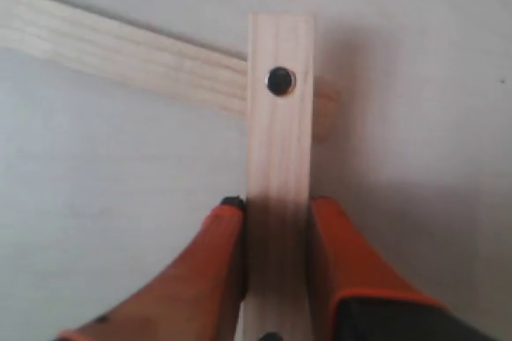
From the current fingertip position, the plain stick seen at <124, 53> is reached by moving 1.8 in left, 1.7 in up and 1.1 in forward.
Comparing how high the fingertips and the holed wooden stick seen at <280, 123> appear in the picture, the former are lower.
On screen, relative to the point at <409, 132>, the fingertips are lower.
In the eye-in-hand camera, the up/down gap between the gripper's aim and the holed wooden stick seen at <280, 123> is 1.3 in up.
